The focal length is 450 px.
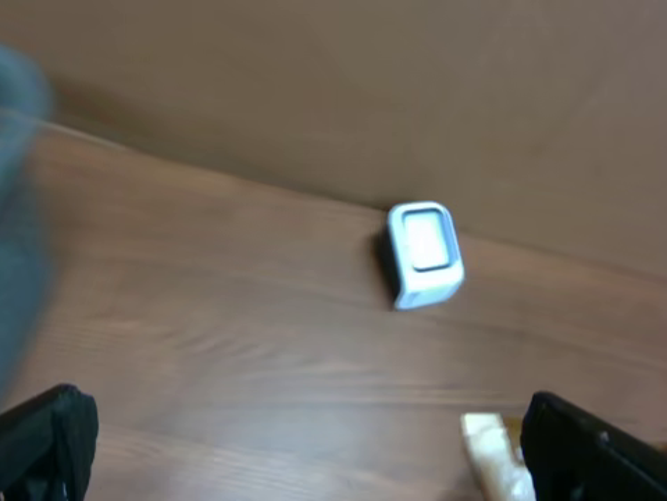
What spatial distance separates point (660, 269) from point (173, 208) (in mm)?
787

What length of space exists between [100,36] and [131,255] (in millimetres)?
258

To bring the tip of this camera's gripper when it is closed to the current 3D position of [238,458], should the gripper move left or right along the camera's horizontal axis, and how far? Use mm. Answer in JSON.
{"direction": "left", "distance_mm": 94}

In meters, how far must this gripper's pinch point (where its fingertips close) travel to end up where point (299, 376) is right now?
0.457

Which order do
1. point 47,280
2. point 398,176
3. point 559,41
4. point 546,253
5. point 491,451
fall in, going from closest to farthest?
1. point 559,41
2. point 47,280
3. point 491,451
4. point 398,176
5. point 546,253

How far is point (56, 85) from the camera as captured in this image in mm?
562

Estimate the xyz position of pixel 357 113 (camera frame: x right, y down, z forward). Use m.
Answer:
(0.029, -0.169, 0.561)

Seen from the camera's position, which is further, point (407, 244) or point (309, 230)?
point (309, 230)

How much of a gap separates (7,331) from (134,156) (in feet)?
1.007

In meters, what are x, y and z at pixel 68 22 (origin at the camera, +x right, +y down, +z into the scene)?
(-0.300, -0.258, 0.490)

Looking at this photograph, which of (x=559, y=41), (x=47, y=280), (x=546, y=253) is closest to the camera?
(x=559, y=41)

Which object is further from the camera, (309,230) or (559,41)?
(309,230)

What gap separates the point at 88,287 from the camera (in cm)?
51.5

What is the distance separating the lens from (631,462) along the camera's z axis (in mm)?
68

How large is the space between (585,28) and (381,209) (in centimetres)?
34.6

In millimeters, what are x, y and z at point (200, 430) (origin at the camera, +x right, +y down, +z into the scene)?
(-143, 193, 473)

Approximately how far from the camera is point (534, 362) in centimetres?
64.7

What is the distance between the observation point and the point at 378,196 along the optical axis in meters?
0.686

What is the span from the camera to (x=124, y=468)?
434 mm

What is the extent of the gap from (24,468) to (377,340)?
1.763 feet

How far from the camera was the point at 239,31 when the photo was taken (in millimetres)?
481

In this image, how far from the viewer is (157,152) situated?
64.4 cm

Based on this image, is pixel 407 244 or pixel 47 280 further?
pixel 407 244

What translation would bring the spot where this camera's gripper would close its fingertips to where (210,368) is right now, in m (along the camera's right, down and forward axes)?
(-0.134, 0.101, 0.415)

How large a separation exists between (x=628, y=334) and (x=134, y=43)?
812mm

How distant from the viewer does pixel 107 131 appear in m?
0.625

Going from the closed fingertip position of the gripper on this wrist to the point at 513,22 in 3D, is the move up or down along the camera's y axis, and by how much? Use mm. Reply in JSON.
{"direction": "up", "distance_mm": 256}
